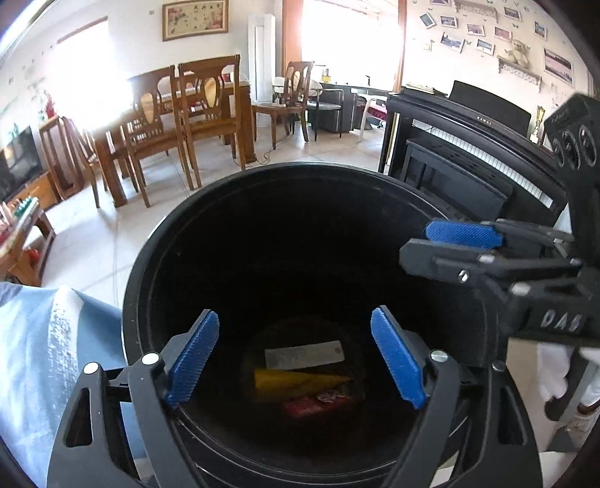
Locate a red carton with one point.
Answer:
[319,404]

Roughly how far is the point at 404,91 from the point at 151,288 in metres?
1.87

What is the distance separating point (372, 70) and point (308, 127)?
210.3cm

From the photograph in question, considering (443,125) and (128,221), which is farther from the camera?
(128,221)

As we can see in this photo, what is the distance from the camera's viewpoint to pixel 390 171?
69.66 inches

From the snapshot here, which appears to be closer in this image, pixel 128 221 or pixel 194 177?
pixel 128 221

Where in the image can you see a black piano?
(480, 150)

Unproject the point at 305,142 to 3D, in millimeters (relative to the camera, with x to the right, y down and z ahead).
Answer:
(127, -1310, 2544)

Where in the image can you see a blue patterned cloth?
(41,345)

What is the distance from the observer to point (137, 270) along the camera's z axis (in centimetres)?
14.1

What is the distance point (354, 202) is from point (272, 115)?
2.32m

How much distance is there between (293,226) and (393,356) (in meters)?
0.21

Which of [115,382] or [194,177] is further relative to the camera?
[194,177]

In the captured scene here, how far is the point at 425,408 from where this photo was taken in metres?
0.05

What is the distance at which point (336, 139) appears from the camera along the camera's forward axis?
2.69m

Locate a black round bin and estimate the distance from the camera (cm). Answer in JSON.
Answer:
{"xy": [300, 171], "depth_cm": 24.7}

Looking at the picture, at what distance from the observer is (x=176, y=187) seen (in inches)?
68.45

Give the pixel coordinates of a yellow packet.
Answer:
[300,379]

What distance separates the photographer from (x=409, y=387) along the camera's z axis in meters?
0.07

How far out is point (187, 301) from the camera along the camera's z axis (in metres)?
0.19

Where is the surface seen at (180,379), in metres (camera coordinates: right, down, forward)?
(-0.041, 0.046, 0.067)

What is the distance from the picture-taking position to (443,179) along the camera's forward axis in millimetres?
1323
